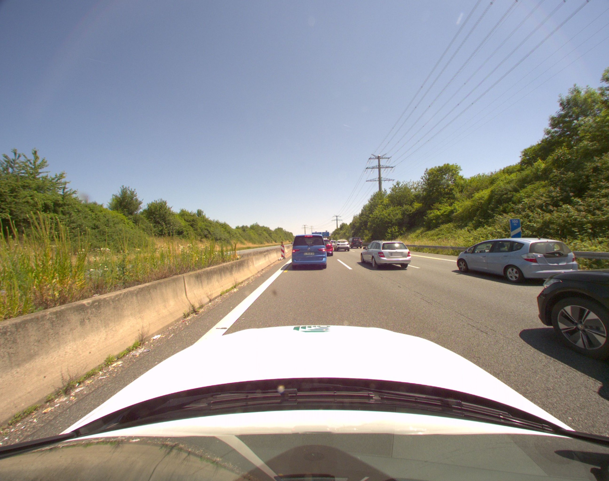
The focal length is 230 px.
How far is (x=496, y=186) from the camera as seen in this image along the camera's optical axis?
77.0 feet

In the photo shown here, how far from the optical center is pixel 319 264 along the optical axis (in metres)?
12.3

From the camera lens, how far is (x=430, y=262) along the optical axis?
1434cm

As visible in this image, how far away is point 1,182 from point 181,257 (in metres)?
28.8

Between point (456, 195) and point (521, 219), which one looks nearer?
point (521, 219)

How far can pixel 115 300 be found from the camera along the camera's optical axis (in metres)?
3.20

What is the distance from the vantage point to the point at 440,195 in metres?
38.1

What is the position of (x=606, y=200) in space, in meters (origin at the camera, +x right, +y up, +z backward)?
(16.94, 2.19, -12.97)

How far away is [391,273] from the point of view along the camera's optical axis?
10.1m

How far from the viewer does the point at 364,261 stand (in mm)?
14534

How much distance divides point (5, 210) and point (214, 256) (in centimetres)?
2786

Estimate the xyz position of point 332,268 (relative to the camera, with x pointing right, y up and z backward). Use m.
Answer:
(1.28, -1.57, -12.39)

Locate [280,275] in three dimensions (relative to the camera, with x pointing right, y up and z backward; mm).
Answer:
(-1217, -1574, -9923)

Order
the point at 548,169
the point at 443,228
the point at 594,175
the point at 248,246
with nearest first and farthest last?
the point at 594,175
the point at 548,169
the point at 443,228
the point at 248,246

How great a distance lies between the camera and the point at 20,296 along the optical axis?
2491 millimetres

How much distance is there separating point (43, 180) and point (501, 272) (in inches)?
1559

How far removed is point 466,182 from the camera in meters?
35.9

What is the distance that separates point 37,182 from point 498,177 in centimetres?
5406

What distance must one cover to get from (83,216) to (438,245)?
4100cm

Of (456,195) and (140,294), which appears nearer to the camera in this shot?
(140,294)

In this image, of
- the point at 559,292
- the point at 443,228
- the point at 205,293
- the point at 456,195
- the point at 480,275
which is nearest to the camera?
the point at 559,292

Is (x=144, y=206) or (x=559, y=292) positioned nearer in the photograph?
(x=559, y=292)

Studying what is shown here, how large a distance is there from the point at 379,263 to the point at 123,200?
41.3 m
